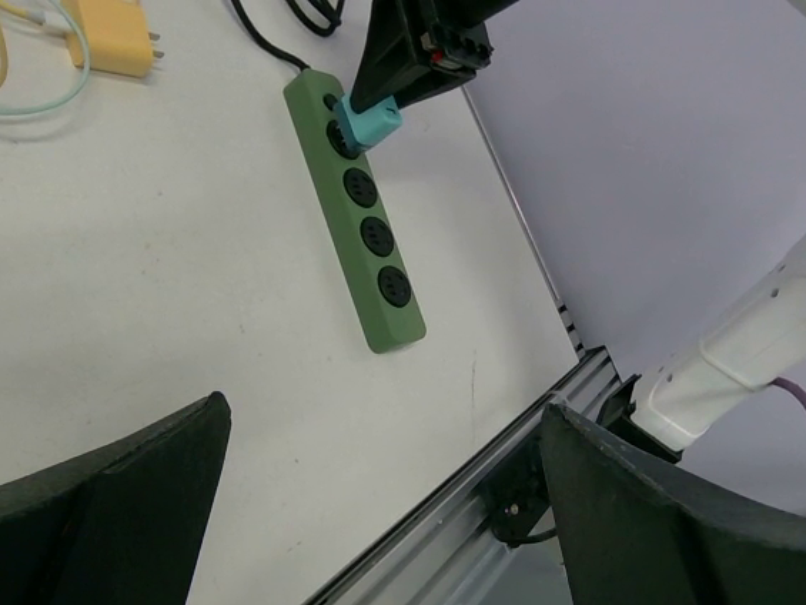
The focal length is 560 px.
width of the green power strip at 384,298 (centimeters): 5
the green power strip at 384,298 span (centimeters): 25
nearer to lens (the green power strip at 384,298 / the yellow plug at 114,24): yellow plug
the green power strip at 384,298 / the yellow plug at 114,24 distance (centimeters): 26
